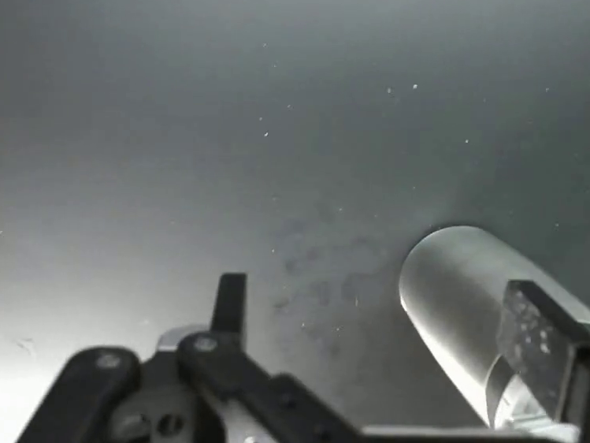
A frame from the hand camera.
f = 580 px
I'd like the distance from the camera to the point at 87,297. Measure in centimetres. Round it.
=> The depth is 49 centimetres.
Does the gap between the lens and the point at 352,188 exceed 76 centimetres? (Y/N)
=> N.
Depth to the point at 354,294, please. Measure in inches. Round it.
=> Depth: 19 inches.
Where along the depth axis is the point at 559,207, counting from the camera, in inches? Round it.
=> It's about 19 inches away.
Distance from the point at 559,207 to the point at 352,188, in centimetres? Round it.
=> The distance is about 17 centimetres.
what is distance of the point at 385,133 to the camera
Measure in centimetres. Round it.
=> The camera is 46 centimetres from the point at 385,133.
